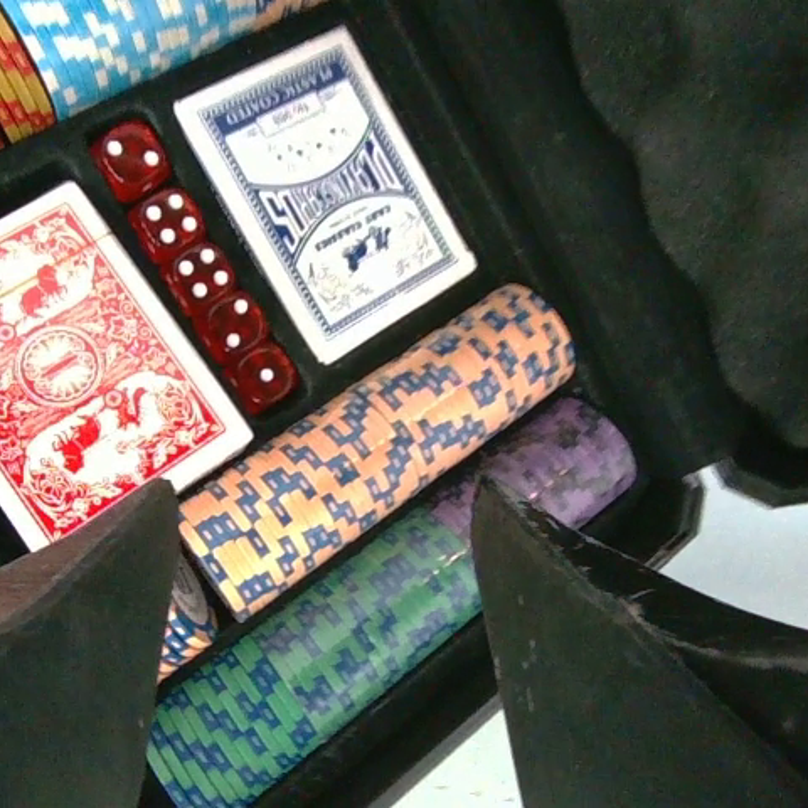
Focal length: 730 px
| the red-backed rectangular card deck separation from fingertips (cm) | 9 |
